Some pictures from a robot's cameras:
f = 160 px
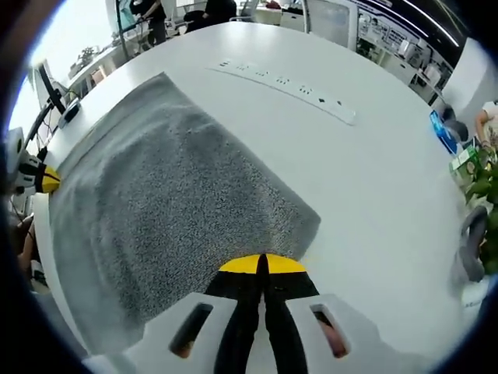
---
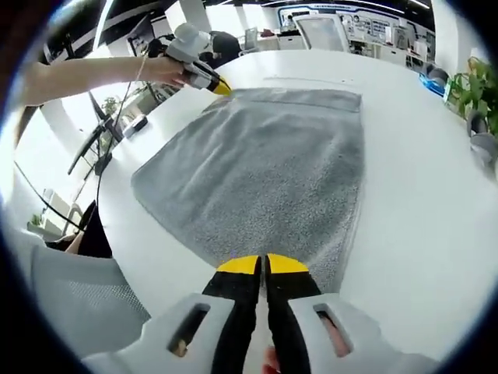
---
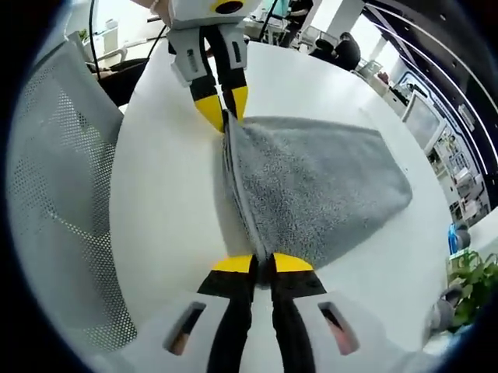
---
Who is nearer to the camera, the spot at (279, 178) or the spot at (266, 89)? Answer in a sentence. In the depth comparison of the spot at (279, 178) and the spot at (266, 89), the closer one is the spot at (279, 178).
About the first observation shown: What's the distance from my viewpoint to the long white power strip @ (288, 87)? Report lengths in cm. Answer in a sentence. The long white power strip @ (288, 87) lies at roughly 22.7 cm from the camera.
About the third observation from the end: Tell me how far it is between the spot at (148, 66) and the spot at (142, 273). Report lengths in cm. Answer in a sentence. Taking depth into account, the spot at (148, 66) and the spot at (142, 273) are 47.8 cm apart.
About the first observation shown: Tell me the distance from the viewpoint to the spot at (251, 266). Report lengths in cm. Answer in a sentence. The camera is separated from the spot at (251, 266) by 8.8 cm.
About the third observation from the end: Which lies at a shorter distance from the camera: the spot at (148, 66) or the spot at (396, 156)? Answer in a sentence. In the comparison between the spot at (148, 66) and the spot at (396, 156), the closer to the camera is the spot at (396, 156).
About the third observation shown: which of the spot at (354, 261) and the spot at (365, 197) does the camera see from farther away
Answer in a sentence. Measured from the camera, the farther of the spot at (354, 261) and the spot at (365, 197) is the spot at (365, 197).
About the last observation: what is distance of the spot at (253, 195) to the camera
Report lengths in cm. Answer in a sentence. The spot at (253, 195) sits 14.6 cm from the camera.
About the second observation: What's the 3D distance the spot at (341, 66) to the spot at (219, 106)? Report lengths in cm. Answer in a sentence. Measured in 3D, the distance from the spot at (341, 66) to the spot at (219, 106) is 46.3 cm.
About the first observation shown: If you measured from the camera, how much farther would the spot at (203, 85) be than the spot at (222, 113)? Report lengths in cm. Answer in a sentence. The extra depth of the spot at (203, 85) over the spot at (222, 113) is 3.2 cm.
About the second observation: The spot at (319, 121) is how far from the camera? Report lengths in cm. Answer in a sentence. The spot at (319, 121) has a depth from the camera of 23.4 cm.
